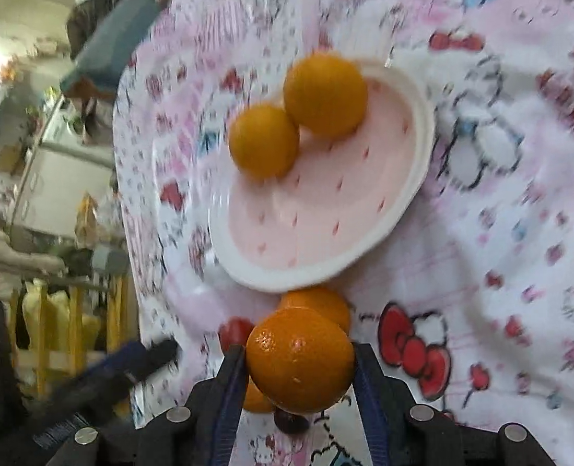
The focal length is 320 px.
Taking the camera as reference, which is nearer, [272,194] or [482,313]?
[482,313]

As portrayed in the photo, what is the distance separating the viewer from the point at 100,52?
46.1cm

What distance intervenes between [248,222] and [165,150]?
208 mm

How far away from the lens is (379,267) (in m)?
0.184

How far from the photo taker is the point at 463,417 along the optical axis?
0.119 meters

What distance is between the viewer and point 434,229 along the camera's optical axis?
0.160 metres

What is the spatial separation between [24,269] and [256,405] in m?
1.404

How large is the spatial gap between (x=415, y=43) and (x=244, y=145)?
0.155 metres

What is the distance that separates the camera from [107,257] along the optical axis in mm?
1758

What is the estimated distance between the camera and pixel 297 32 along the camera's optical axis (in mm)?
291

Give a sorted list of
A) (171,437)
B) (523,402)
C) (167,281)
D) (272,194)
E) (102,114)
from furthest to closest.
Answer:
1. (102,114)
2. (167,281)
3. (272,194)
4. (523,402)
5. (171,437)

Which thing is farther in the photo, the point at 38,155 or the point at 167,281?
the point at 38,155

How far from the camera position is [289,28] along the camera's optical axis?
304 mm

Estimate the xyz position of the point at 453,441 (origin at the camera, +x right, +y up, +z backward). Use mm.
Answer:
(40, -49, -57)

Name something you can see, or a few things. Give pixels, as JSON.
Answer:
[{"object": "plate", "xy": [328, 280]}]

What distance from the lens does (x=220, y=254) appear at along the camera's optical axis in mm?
250

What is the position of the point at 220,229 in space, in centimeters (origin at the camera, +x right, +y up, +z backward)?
(-5.6, 0.4, -26.9)

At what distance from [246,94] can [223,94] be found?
0.166ft
